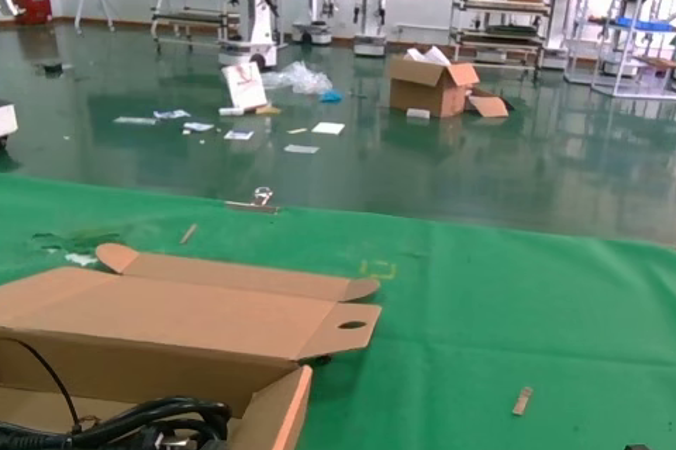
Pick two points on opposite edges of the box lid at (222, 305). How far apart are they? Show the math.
Physical span: about 32.4 cm
Edge pixels: (12, 281), (375, 324)
Span in the image = sqrt((375 - 12)^2 + (324 - 281)^2) = 366 px
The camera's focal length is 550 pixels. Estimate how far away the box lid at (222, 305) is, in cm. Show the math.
Depth = focal length * physical span / span in the image = 550 * 32.4 / 366 = 48.7 cm
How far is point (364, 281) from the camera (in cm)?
59.9
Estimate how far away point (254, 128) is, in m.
3.72
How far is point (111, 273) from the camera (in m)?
0.58
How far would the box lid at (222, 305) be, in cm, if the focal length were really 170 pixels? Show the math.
Depth = focal length * physical span / span in the image = 170 * 32.4 / 366 = 15.0 cm
